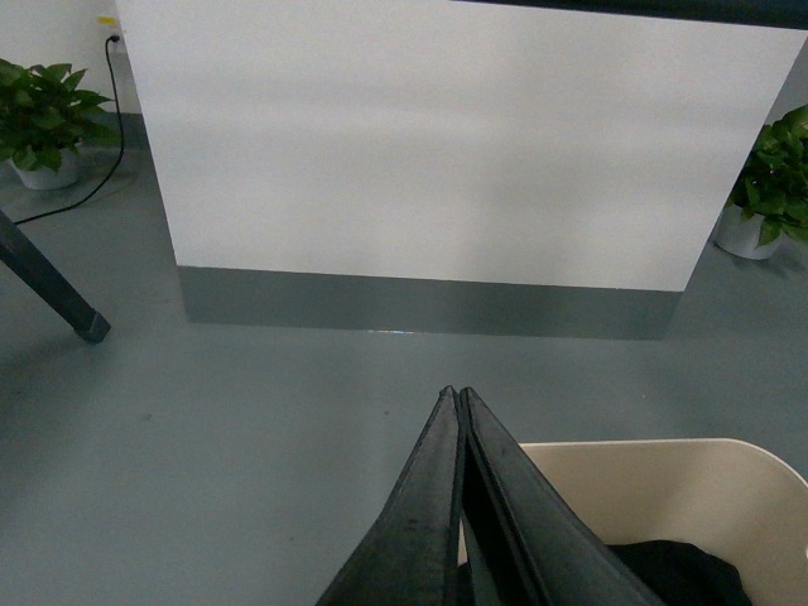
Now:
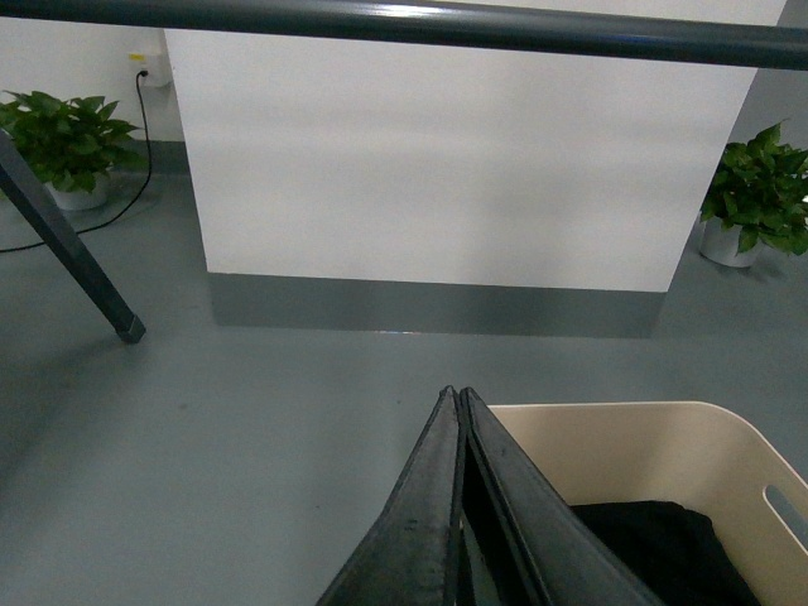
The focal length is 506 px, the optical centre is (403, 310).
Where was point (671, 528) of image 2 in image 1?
[691, 577]
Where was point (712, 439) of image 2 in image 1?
[745, 482]
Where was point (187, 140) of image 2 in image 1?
[145, 115]
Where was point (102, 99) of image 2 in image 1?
[69, 66]
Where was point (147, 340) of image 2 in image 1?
[110, 339]
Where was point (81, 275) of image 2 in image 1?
[28, 271]
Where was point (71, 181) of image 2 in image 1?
[33, 158]
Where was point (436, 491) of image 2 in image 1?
on the gripper
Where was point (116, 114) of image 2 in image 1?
[84, 84]
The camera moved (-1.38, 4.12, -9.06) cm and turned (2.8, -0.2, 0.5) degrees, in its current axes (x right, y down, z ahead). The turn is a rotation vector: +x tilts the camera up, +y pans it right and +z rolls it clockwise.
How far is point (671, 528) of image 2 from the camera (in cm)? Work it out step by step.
Same point in image 1: (691, 577)
Lens distortion: small
With the camera's turn undone = (691, 577) rotated by (-2.8, 0.2, -0.5) degrees = (704, 607)
Shift in y = 607 − 528 = 79 px
Pixels from centre = 607 − 310 = 297 px
Depth = (focal length × move down − pixels from centre × move ahead) ÷ shift = (506 × 4.12 − 297 × (-9.06)) ÷ 79 = (2084.72 − (-2690.82)) ÷ 79 = 4775.54 ÷ 79 = 60.4 cm
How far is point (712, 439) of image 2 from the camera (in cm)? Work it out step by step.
Same point in image 1: (745, 482)
Lens distortion: small
With the camera's turn undone = (745, 482) rotated by (-2.8, 0.2, -0.5) degrees = (755, 507)
Shift in y = 507 − 439 = 68 px
Pixels from centre = 507 − 310 = 197 px
Depth = (focal length × move down − pixels from centre × move ahead) ÷ shift = (506 × 4.12 − 197 × (-9.06)) ÷ 68 = (2084.72 − (-1784.82)) ÷ 68 = 3869.54 ÷ 68 = 56.9 cm
